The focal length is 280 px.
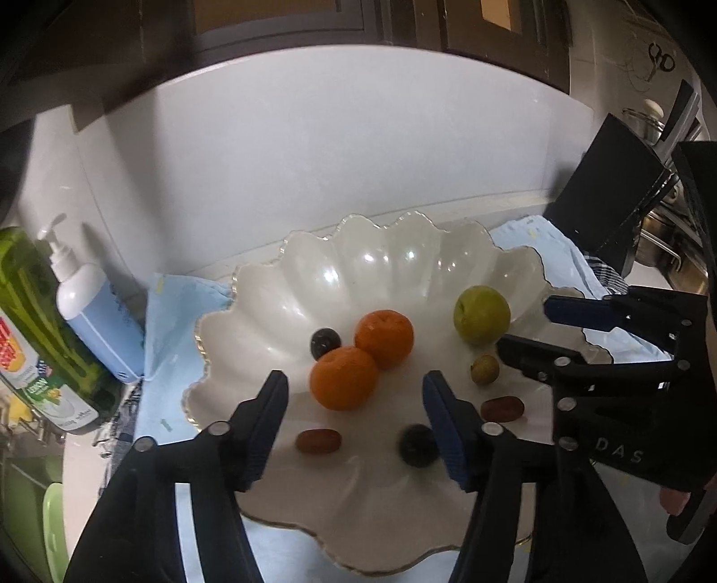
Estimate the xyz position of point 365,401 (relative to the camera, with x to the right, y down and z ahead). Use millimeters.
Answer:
(7, 70, 191)

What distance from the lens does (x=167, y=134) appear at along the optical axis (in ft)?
0.516

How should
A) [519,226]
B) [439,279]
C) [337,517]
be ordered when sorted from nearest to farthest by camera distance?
[337,517] → [439,279] → [519,226]

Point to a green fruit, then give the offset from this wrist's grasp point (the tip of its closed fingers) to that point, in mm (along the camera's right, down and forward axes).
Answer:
(482,313), offset (97, -28, 64)

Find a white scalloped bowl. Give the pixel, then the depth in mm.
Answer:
[381,268], 269 mm

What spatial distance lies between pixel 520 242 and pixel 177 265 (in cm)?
41.2

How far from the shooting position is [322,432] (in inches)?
6.42

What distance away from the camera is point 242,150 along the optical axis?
0.197 meters

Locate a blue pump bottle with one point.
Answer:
(97, 313)

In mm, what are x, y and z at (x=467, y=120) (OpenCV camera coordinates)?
(131, -214, 249)

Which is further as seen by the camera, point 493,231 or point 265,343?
point 493,231

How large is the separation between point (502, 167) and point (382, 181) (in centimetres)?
19.1

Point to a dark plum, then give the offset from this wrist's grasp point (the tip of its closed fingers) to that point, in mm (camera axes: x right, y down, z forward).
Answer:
[419,445], offset (39, 50, 16)

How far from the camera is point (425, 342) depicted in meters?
0.227

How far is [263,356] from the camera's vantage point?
209mm

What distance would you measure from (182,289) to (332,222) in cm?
16.9

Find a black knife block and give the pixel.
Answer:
(605, 192)

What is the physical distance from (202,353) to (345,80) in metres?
0.252

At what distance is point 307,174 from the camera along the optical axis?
0.236m

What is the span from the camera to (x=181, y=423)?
0.609 ft

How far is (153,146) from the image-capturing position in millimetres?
157

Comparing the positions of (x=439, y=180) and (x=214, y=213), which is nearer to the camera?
(x=214, y=213)

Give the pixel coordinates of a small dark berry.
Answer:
(325, 343)
